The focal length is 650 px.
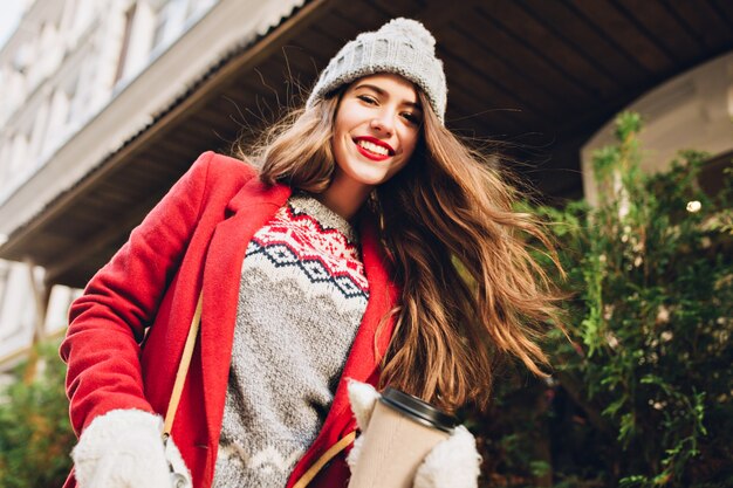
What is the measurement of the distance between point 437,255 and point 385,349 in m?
0.48

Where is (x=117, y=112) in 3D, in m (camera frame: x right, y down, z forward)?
(-2.40, -1.27, 6.25)

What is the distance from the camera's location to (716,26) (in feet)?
13.2

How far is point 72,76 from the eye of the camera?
1516cm

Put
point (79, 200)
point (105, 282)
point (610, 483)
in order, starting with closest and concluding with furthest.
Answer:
point (105, 282), point (610, 483), point (79, 200)

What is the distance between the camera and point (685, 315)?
2580 millimetres

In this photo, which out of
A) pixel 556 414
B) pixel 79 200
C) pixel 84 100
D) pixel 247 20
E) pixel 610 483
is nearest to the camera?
pixel 610 483

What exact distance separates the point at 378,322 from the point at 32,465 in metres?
5.54

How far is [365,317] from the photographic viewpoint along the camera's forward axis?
1.79 meters

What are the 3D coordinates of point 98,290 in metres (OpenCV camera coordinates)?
(-0.66, 0.12, 1.59)

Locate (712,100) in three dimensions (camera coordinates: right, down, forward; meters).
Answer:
(2.23, -0.93, 4.17)

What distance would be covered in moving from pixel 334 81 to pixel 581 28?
2.56 metres

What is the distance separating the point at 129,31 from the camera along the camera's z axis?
40.6 feet

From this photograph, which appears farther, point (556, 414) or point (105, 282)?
point (556, 414)

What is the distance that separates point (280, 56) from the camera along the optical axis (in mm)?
4430

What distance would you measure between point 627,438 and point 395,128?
1.61 m

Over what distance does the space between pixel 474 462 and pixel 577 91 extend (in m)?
3.92

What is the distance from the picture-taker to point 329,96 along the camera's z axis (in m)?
2.14

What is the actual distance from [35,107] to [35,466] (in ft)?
45.3

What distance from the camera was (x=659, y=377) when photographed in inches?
103

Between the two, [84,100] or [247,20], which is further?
[84,100]

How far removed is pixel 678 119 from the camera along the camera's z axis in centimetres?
430

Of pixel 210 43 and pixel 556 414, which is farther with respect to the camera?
pixel 210 43
